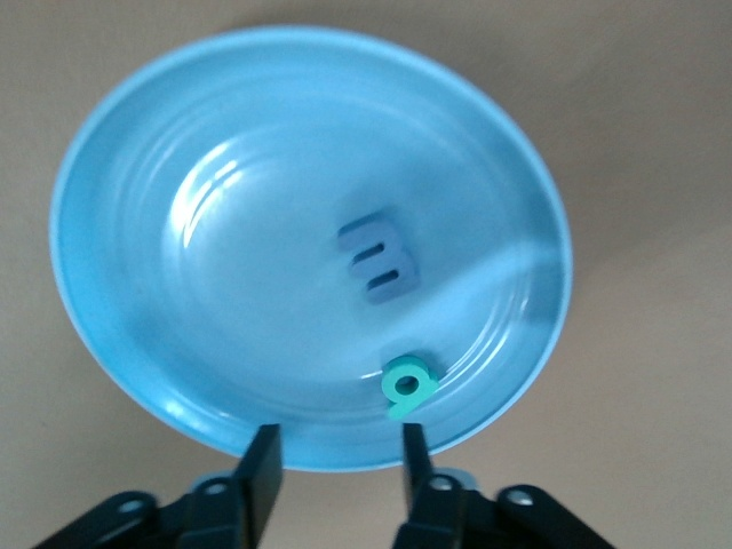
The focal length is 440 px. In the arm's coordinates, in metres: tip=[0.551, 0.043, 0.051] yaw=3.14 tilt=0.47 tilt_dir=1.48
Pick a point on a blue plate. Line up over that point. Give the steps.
Blue plate: pixel (214, 182)
Going straight down, the gripper lands at: (351, 353)
Offset right in the image ≈ -0.049 m
Offset up in the image ≈ 0.084 m
Image right, in the arm's axes = (cos(yaw), sin(yaw)) = (cos(3.14), sin(3.14)) = (-1.000, 0.002)
Image up, in the arm's axes = (-sin(yaw), cos(yaw)) = (-0.002, -1.000)
Move = offset right × image right + offset up × image up = -0.049 × (-1.000, 0.002) + 0.084 × (-0.002, -1.000) = (0.049, -0.084) m
Goal = tip + move = (0.551, 0.043) + (0.049, -0.084) = (0.600, -0.041) m
Length of the move = √(0.049² + (-0.084)²) = 0.097 m
Lined up before the move (within 0.02 m)? 0.097 ≥ 0.02, so no
